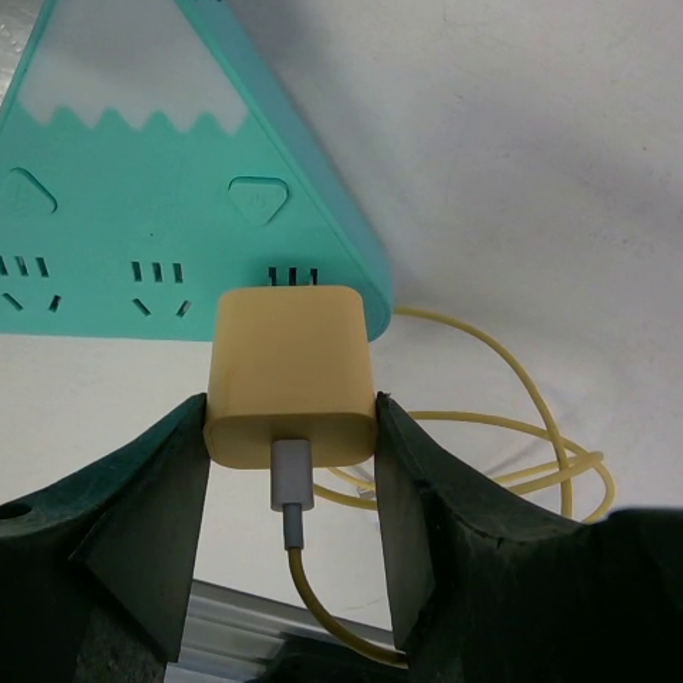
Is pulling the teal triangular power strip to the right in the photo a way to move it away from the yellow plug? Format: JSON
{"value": "no"}

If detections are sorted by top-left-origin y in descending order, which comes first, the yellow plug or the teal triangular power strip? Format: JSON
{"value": "the yellow plug"}

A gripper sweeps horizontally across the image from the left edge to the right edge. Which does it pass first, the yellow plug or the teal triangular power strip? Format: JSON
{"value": "the teal triangular power strip"}

